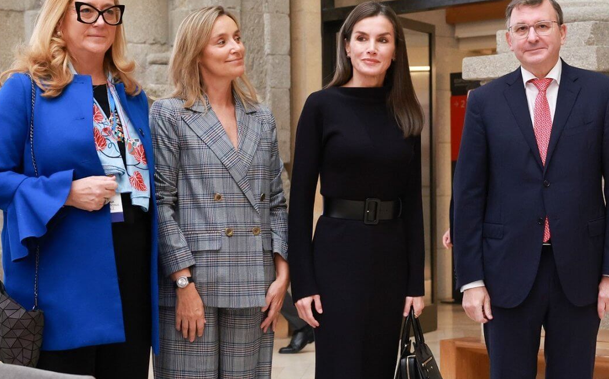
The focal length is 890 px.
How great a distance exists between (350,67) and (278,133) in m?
3.92

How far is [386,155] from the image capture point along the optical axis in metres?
3.06

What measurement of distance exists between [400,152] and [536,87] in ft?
1.67

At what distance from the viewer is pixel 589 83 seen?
2.84 metres

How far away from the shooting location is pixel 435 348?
6.66 m

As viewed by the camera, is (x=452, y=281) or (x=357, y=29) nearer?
(x=357, y=29)

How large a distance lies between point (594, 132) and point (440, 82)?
634 cm

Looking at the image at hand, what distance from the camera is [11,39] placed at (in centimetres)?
669

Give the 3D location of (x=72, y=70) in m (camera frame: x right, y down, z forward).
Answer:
(-0.75, -0.38, 2.86)

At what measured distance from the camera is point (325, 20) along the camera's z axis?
285 inches

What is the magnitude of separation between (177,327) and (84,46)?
99 centimetres

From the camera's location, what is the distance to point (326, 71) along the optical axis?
7260 millimetres

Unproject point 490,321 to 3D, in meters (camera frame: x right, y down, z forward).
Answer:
(0.62, 0.44, 2.95)

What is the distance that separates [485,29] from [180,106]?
6.12m

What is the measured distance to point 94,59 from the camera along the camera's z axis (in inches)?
115

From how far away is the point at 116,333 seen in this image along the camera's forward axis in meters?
2.75

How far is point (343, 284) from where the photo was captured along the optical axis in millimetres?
3057

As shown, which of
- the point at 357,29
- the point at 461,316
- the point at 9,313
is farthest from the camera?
the point at 461,316

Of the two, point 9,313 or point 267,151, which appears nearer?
point 9,313

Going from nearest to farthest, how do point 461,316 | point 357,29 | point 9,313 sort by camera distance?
1. point 9,313
2. point 357,29
3. point 461,316

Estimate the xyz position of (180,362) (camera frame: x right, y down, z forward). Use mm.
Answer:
(-426, 593, 3048)

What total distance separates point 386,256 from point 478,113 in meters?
0.58
